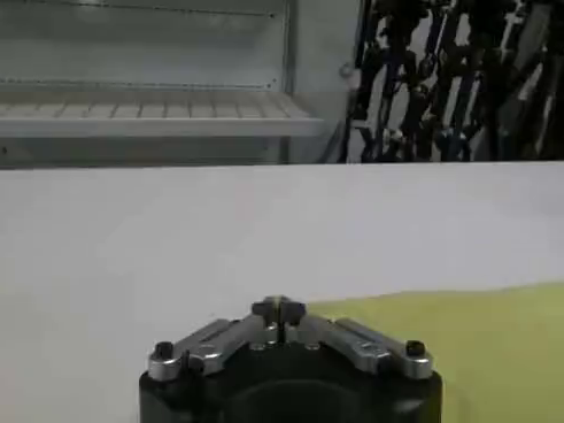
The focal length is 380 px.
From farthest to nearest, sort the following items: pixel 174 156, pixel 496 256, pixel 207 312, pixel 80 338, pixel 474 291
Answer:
1. pixel 174 156
2. pixel 496 256
3. pixel 474 291
4. pixel 207 312
5. pixel 80 338

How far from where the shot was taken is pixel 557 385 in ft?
0.675

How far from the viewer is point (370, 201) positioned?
0.388 metres

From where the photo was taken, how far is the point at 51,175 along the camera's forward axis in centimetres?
37.6

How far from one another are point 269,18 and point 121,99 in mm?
498

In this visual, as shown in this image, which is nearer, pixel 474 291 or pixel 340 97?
pixel 474 291

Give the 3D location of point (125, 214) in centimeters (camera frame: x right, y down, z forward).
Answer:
(-13.6, 0.2, 32.0)

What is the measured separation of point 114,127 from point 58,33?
44.5 centimetres

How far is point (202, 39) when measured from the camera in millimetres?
1094

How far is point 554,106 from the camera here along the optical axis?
119.1 cm

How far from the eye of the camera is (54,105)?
33.17 inches

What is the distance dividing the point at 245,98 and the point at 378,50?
390 mm

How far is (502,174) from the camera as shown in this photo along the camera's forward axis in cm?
49.7

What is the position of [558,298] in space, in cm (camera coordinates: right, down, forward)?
(19.1, 6.0, 27.4)

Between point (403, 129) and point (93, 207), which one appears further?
point (403, 129)

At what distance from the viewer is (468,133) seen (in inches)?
52.74

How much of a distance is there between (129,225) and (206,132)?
559 millimetres

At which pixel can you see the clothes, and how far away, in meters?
(507, 346), 0.226 meters
